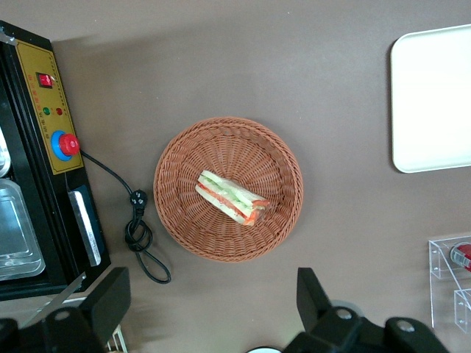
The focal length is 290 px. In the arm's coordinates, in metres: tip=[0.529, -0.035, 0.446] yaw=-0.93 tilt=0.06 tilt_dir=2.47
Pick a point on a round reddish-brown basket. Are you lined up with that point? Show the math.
Round reddish-brown basket: pixel (238, 148)
Where the gripper would land: (242, 168)
Error right in the image: about -0.009 m
Error up in the image: about 0.039 m
Image right, in the arm's axes = (cos(yaw), sin(yaw)) = (cos(-0.93), sin(-0.93)) = (0.598, -0.802)
Image up, in the arm's axes = (-sin(yaw), cos(yaw)) = (0.802, 0.598)
Move = error right * image right + error up * image up = -0.009 * (0.598, -0.802) + 0.039 * (0.802, 0.598) = (0.026, 0.031) m
Goal = tip + move = (0.529, -0.035) + (0.026, 0.031) = (0.555, -0.004) m
Distance to move = sqrt(0.026^2 + 0.031^2) = 0.040 m
Lined up (within 0.02 m)? 0.040 >= 0.02, so no
